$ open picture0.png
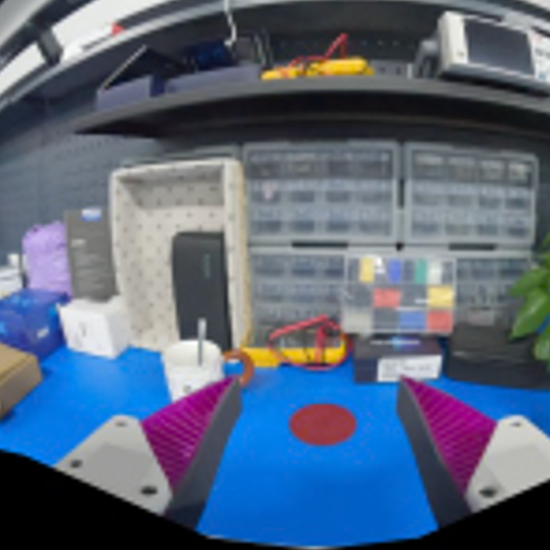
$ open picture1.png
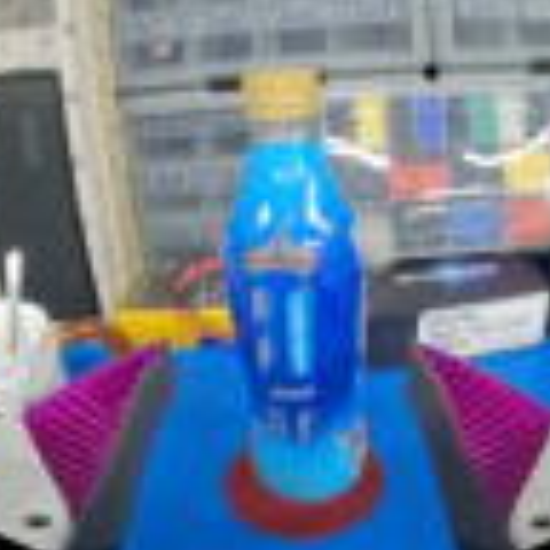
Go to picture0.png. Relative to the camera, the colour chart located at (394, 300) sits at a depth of 0.520 meters.
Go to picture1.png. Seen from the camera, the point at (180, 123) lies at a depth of 0.424 meters.
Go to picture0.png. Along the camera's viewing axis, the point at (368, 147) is 0.511 meters out.
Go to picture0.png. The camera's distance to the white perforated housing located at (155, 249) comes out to 0.643 meters.
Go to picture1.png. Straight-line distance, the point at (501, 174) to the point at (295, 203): 0.253 meters.
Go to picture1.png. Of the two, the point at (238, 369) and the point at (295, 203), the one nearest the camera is the point at (295, 203).
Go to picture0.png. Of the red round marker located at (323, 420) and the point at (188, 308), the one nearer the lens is the red round marker located at (323, 420).
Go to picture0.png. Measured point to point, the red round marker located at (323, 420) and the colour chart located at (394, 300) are 0.234 meters apart.
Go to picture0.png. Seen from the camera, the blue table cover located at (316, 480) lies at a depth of 0.314 meters.
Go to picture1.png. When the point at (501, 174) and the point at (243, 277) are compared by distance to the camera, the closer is the point at (243, 277).
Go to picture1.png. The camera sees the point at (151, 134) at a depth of 0.429 meters.
